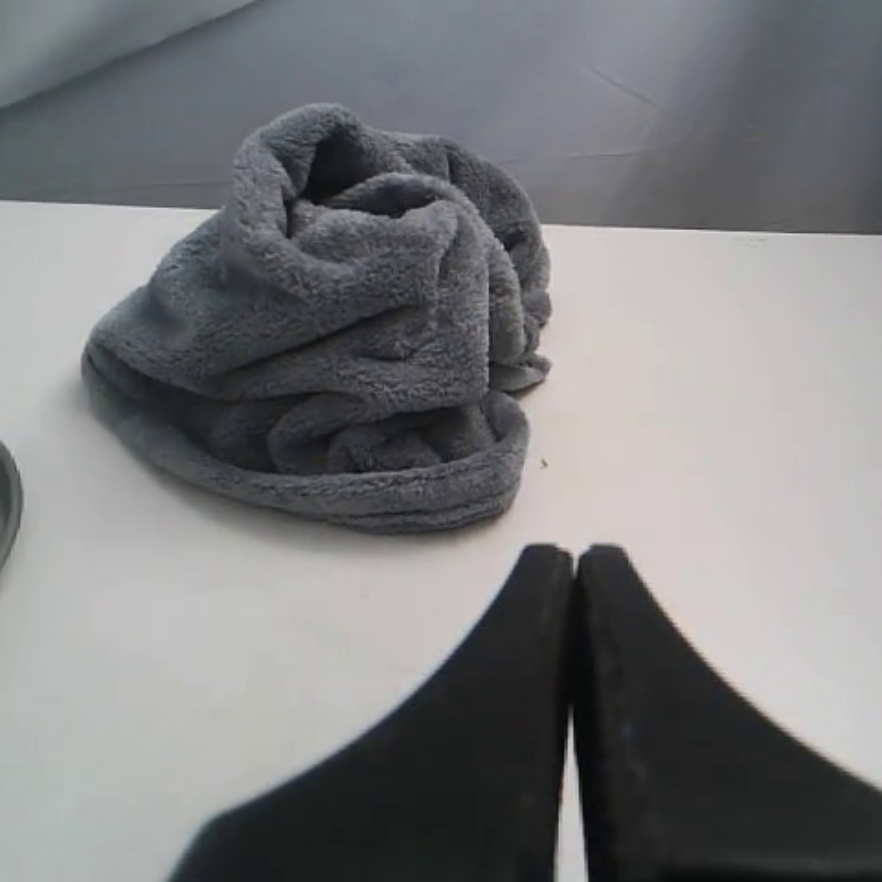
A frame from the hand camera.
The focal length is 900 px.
In this picture, how far from the camera is the towel in cm? Digits only.
=> 37.9
Can I get the width of the towel in cm? Digits only.
=> 19.4
